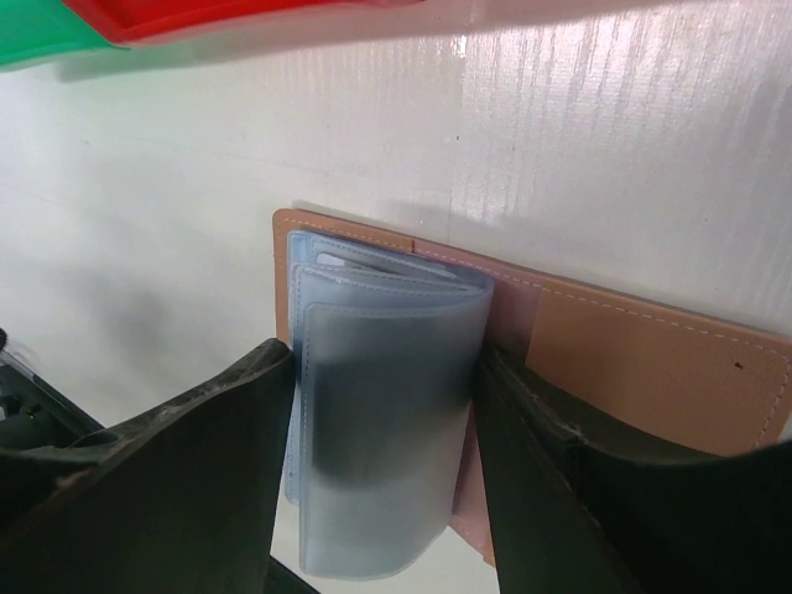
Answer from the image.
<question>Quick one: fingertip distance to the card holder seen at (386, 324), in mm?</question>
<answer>30</answer>
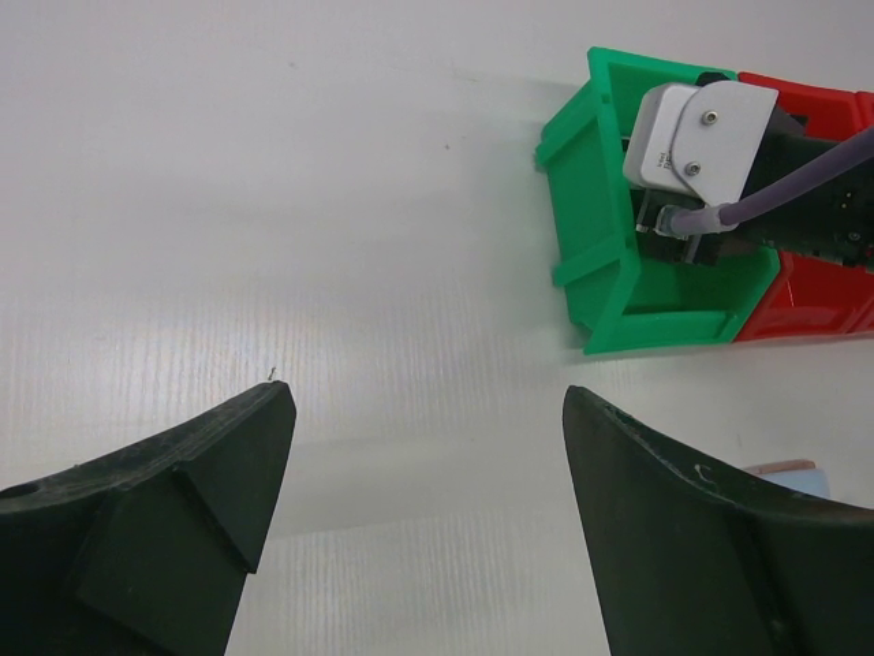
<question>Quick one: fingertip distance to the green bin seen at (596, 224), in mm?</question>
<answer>213</answer>
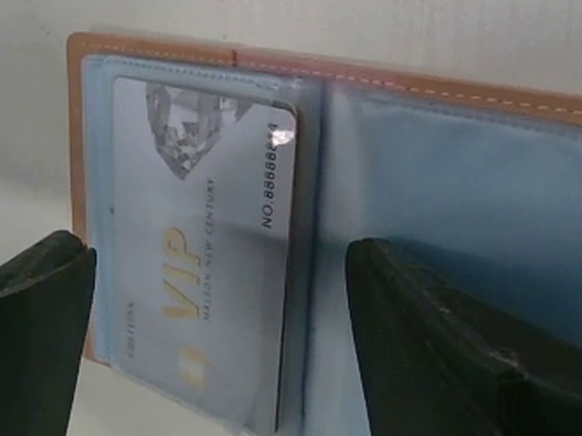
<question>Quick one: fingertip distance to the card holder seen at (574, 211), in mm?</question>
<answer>69</answer>
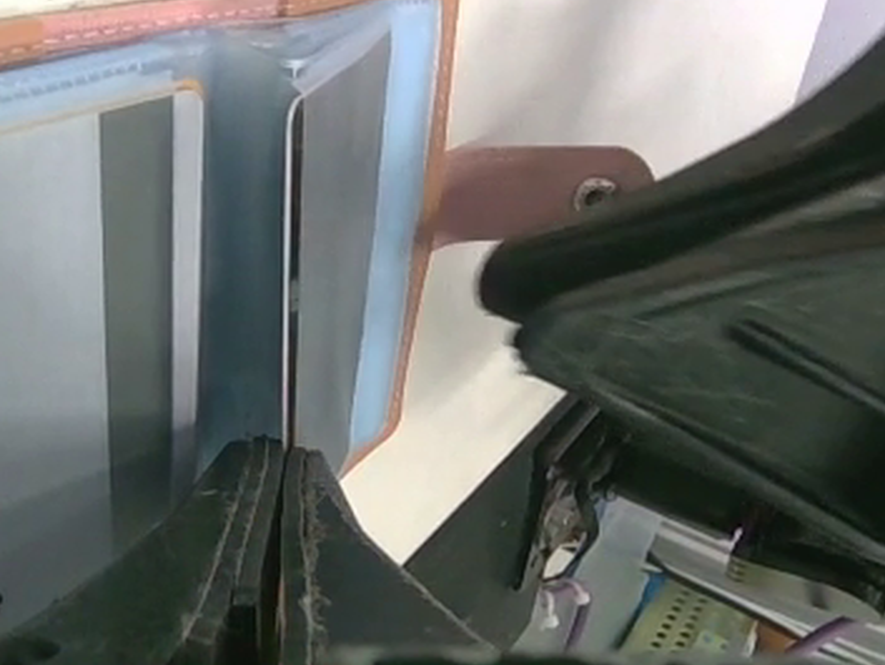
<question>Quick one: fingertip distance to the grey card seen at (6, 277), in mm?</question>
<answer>57</answer>
